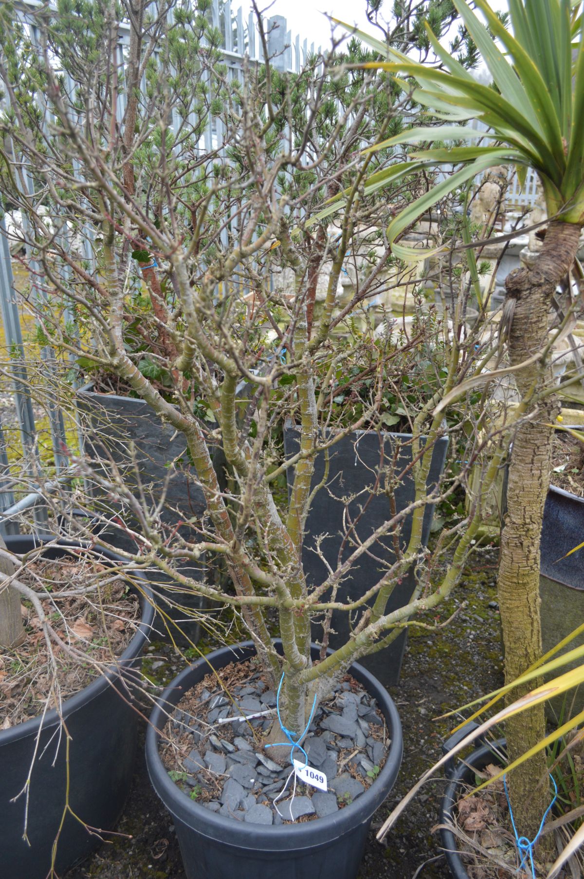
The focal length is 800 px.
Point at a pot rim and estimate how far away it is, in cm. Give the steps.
Position in the image: (270, 831)
Edges: (148, 766), (393, 783)
Apparent span = √((393 - 148)² + (783 - 766)²) = 246 px
Real span ≈ 45.0 cm
Distance from the camera = focal length · real span / apparent span = 800 · 45.0 / 246 = 146.3 cm
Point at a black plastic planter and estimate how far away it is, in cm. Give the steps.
Position in the image: (153, 481)
Edges: (119, 396), (198, 637)
Apparent span = √((198 - 119)² + (637 - 396)²) = 254 px
Real span ≈ 71.7 cm
Distance from the camera = focal length · real span / apparent span = 800 · 71.7 / 254 = 225.8 cm
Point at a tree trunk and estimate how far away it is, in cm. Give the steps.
Position in the image: (529, 508)
Edges: (520, 829), (555, 222)
Apparent span = √((555 - 520)² + (829 - 222)²) = 608 px
Real span ≈ 105.7 cm
Distance from the camera = focal length · real span / apparent span = 800 · 105.7 / 608 = 139.1 cm
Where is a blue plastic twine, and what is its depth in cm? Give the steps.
Position in the image: (290, 731)
Edges: (282, 671), (293, 765)
Apparent span = √((293 - 282)² + (765 - 671)²) = 95 px
Real span ≈ 19.7 cm
Distance from the camera = focal length · real span / apparent span = 800 · 19.7 / 95 = 165.9 cm
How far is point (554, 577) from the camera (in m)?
1.993
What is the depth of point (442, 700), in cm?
222.3
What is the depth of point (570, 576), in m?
1.967
